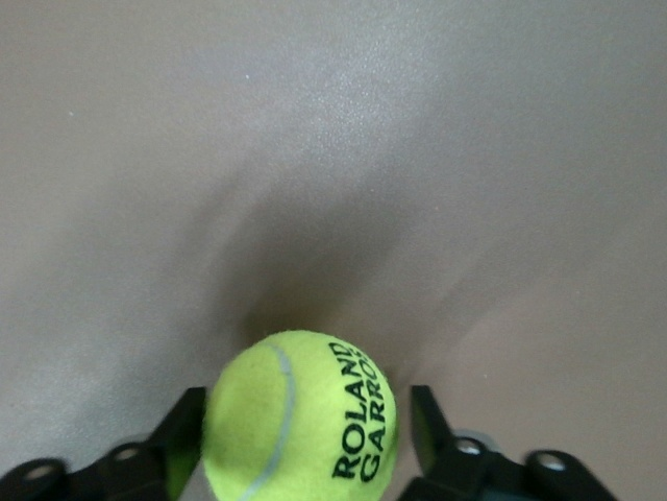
range to the yellow tennis ball from gripper tips: 5.3 centimeters
